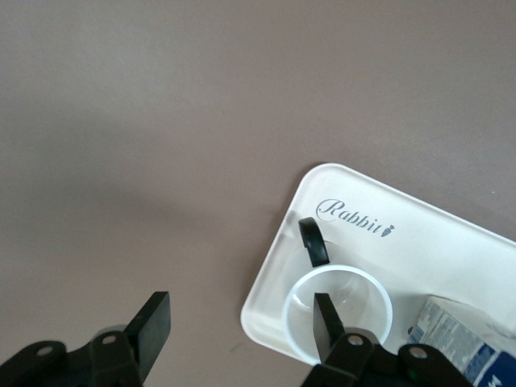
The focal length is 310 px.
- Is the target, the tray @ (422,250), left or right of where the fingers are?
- Right
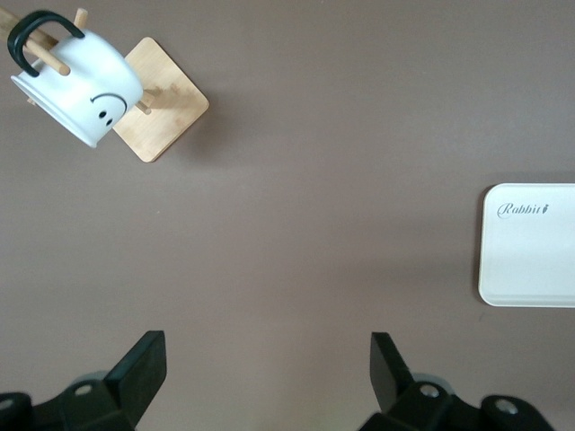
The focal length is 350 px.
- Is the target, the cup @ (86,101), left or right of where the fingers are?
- Left
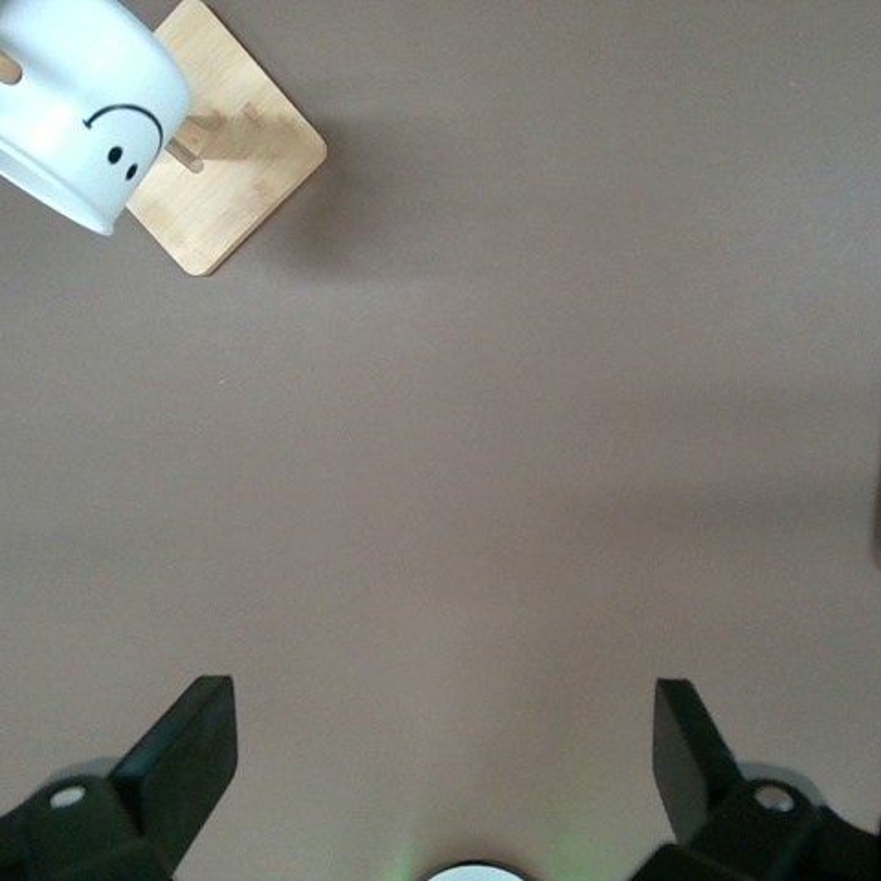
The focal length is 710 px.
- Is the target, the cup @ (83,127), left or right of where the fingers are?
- Left
